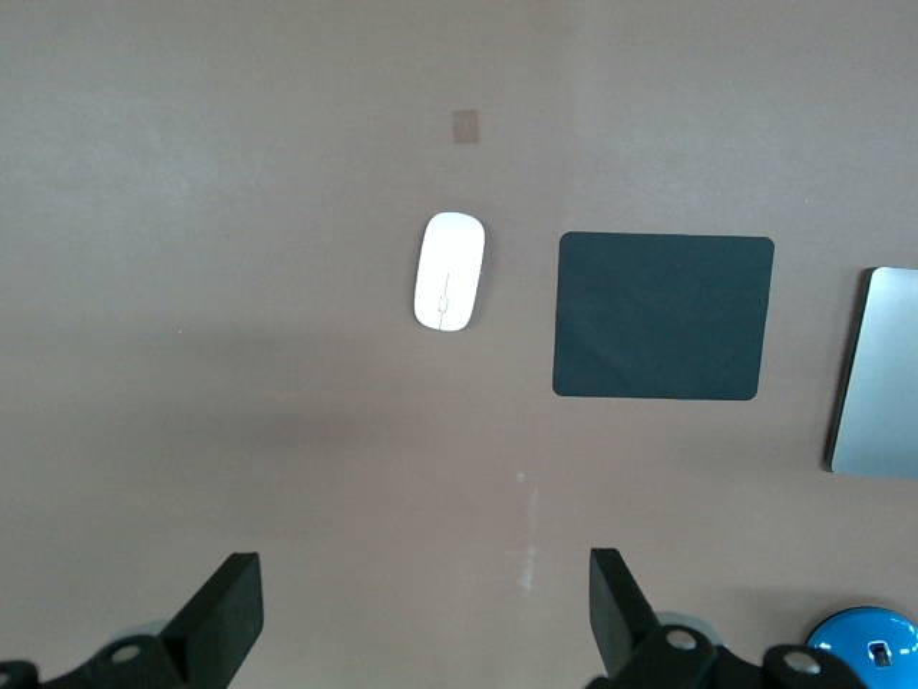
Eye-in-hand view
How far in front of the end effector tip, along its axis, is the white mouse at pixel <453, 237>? 14.8 in
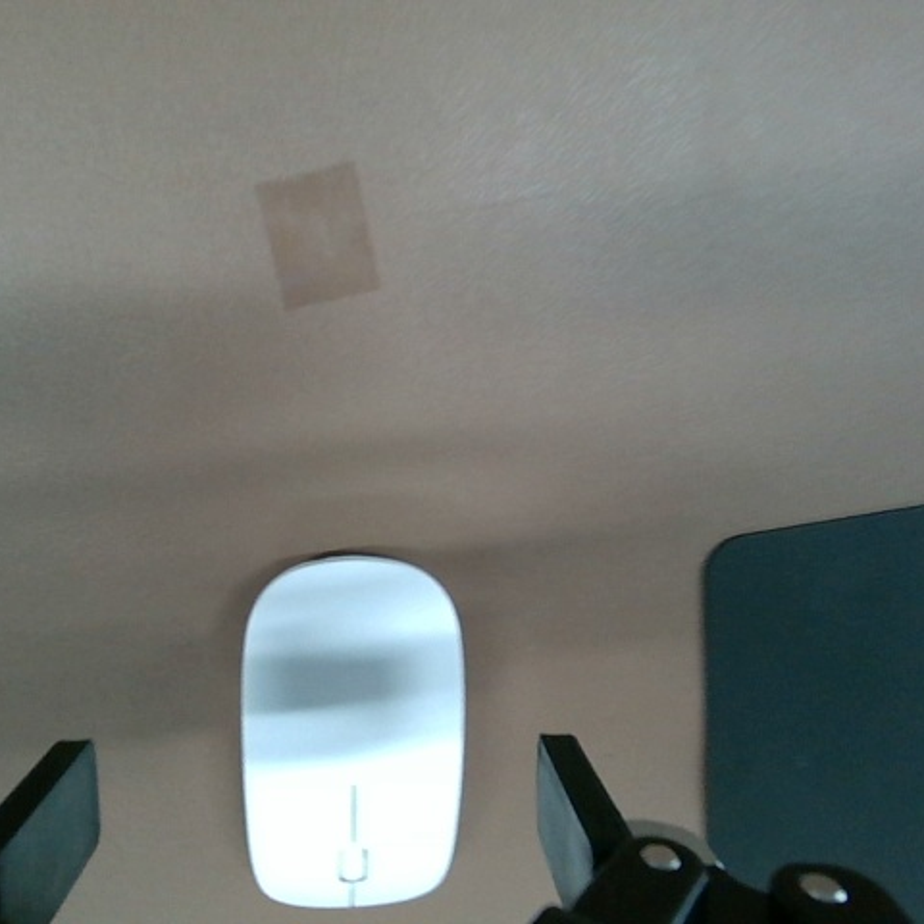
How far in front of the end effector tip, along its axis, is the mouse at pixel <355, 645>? 1.4 in
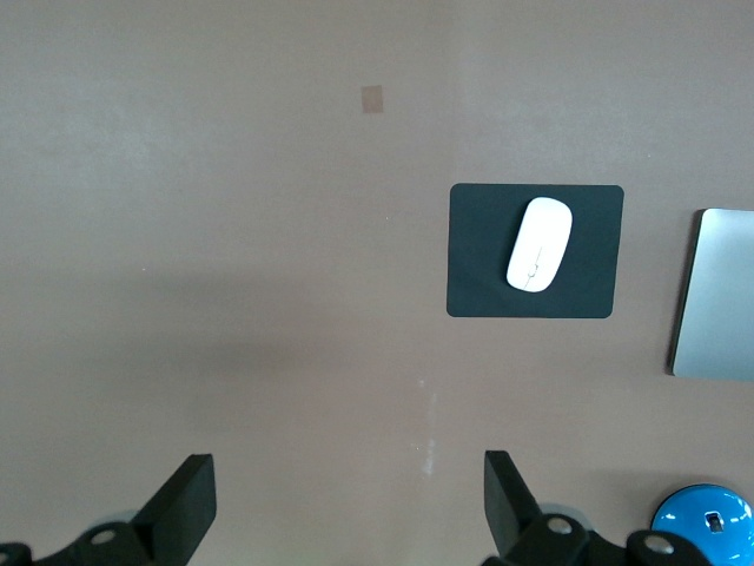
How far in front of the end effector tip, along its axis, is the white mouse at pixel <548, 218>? 14.8 in
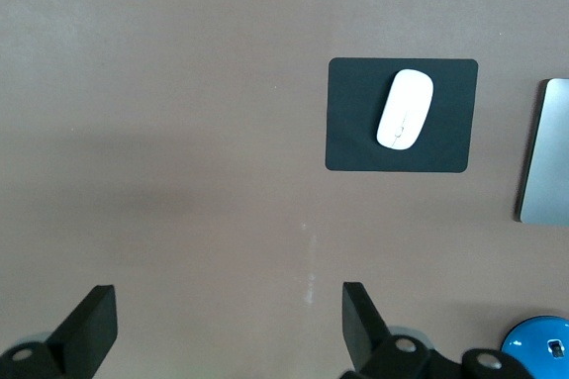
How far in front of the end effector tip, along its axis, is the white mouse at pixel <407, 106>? 14.5 in
